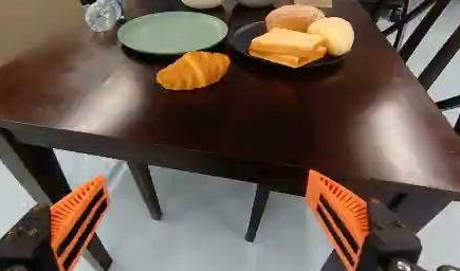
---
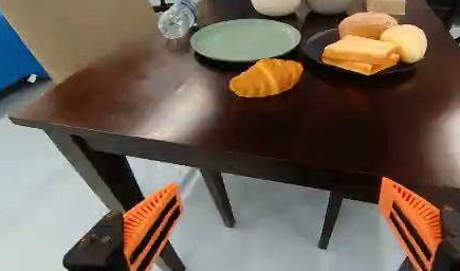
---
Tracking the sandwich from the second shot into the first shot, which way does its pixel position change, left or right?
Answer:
Left.
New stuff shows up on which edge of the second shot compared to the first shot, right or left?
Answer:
Left.
